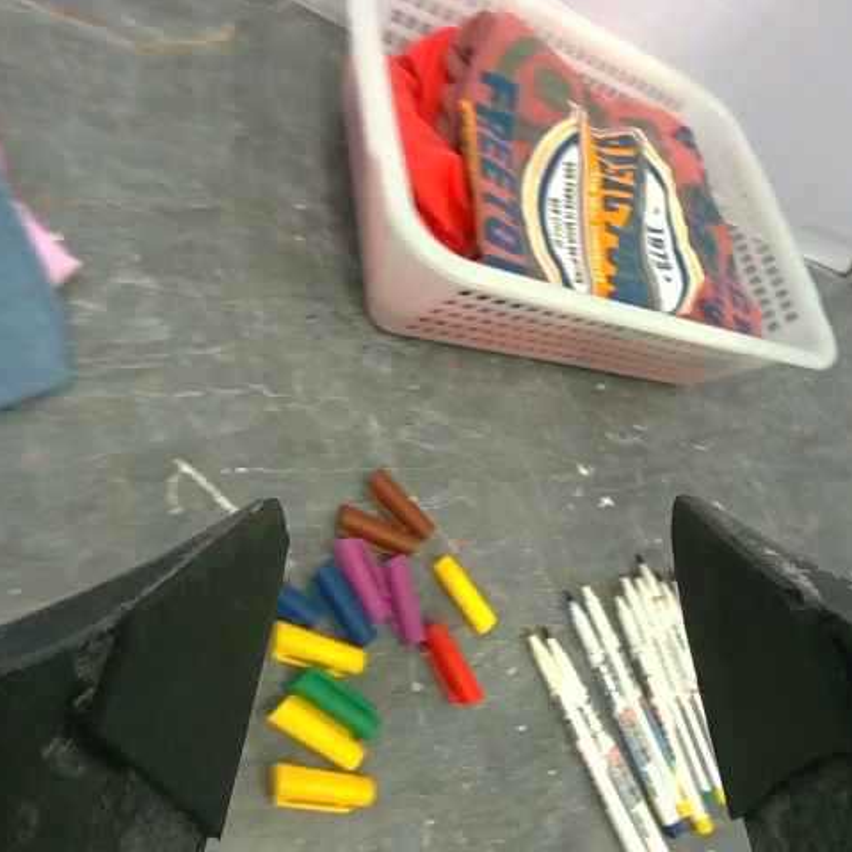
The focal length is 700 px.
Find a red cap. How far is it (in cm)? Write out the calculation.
Position in the image: (463, 691)
Opposite edges: (427, 628), (471, 703)
Size in pixels = √((471 - 427)² + (703 - 628)²) = 87 px
Actual size ≈ 3.9 cm
Depth = focal length × actual size / size in pixels = 700 × 3.9 / 87 = 31.4 cm
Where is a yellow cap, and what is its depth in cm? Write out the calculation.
Position in the image: (450, 575)
Opposite edges: (439, 559), (489, 628)
Size in pixels = √((489 - 439)² + (628 - 559)²) = 85 px
Actual size ≈ 4.2 cm
Depth = focal length × actual size / size in pixels = 700 × 4.2 / 85 = 34.6 cm
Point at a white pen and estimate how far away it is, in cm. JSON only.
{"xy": [545, 664], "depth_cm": 35.6}
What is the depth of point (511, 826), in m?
0.314
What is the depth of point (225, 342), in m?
0.341
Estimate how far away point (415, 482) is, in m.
0.368
